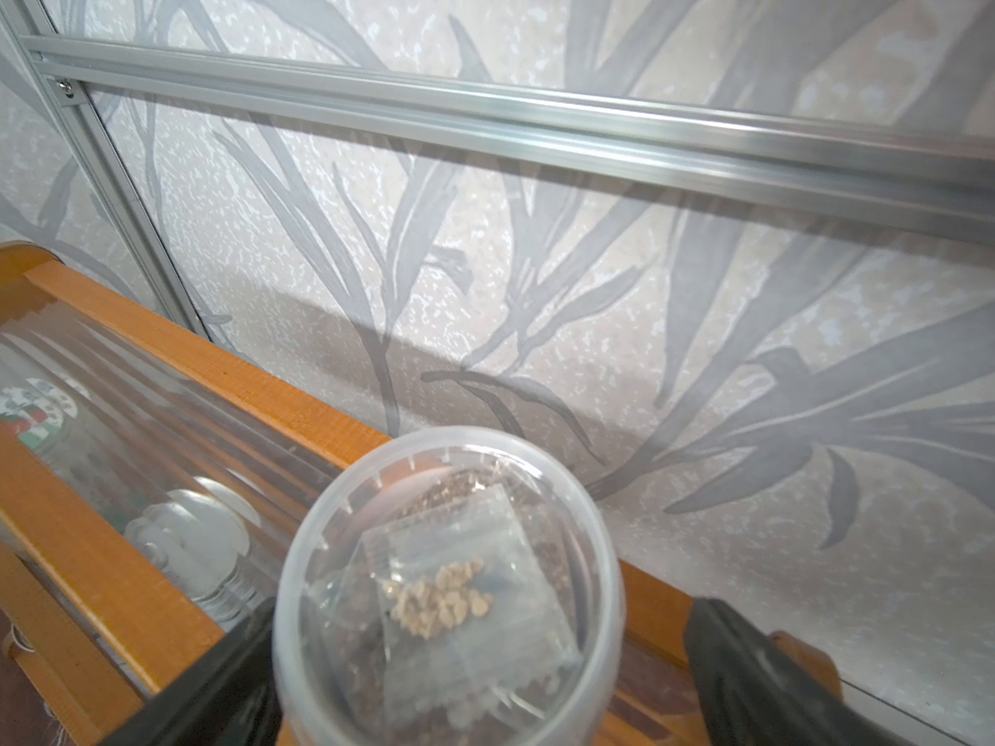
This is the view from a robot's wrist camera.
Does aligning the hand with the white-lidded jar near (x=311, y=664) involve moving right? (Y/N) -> N
